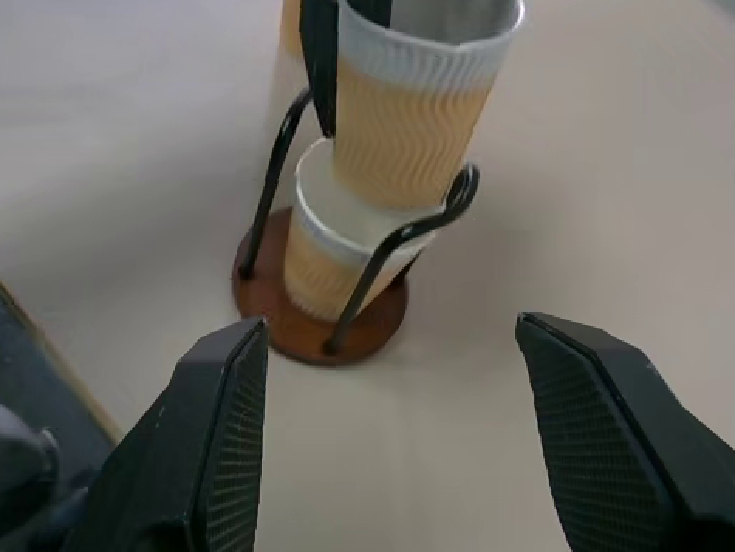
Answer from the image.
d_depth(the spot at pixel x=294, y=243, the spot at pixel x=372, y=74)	9.3cm
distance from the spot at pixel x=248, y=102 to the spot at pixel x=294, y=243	15.1cm
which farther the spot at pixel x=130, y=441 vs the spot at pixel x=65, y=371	the spot at pixel x=65, y=371
